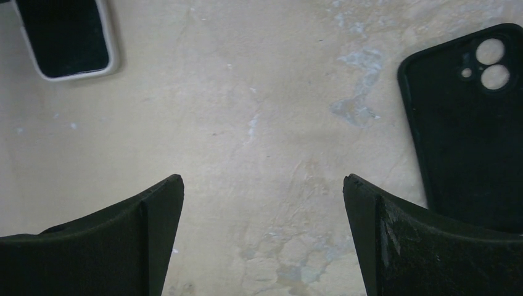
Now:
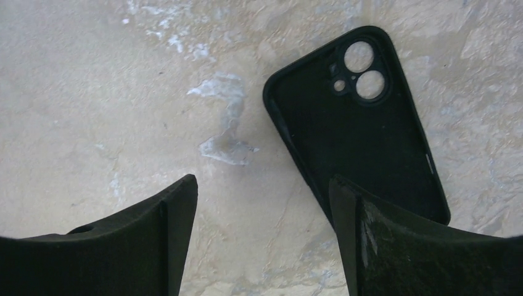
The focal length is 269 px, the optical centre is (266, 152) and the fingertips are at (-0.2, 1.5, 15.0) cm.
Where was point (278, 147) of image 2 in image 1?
[397, 118]
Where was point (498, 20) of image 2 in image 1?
out of view
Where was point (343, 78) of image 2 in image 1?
[472, 67]
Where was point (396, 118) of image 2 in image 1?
[515, 110]
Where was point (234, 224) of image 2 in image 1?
[338, 180]
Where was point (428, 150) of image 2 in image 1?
out of view
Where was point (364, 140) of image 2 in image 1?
[478, 125]
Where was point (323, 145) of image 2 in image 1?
[439, 122]
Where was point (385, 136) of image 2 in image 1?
[500, 125]
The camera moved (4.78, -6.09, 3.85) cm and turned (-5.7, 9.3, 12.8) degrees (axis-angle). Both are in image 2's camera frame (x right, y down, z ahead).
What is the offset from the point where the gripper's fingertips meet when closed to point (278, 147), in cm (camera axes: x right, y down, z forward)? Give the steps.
Same point in image 1: (397, 118)
Lens distortion: small
Without the rotation = (397, 118) rotated by (5.7, -9.3, -12.8) degrees = (336, 71)
Shift in y = 71 - 147 = -76 px
Pixels from centre = 71 - 152 = -81 px
Depth = (focal length · move down - pixels from centre · move ahead) / shift = (269 · (-6.09) - (-81) · 3.85) / (-76) = (-1638.21 - (-311.85)) / (-76) = -1326.36 / (-76) = 17.5 cm
Right of the camera = (x - centre x) · depth / focal length = (278 - 266) · 17.5 / 269 = 0.8 cm
Down from the camera = (y - centre y) · depth / focal length = (147 - 152) · 17.5 / 269 = -0.3 cm
From the fingertips = (right, down, depth) - fingertips = (0.8, -0.3, 17.5) - (-0.2, 1.5, 15.0) = (1.0, -1.8, 2.5) cm
Between the fingers? no
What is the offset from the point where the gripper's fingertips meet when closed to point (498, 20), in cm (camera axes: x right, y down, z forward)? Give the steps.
Same point in image 1: out of view, so can't triangulate
Depth by eye ≈ 14.7 cm
Right of the camera = (x - centre x) · depth / focal length = (498 - 266) · 14.7 / 269 = 12.7 cm
Down from the camera = (y - centre y) · depth / focal length = (20 - 152) · 14.7 / 269 = -7.2 cm
From the fingertips = (right, down, depth) - fingertips = (12.7, -7.2, 14.7) - (-0.2, 1.5, 15.0) = (12.9, -8.7, -0.3) cm
Between the fingers? no
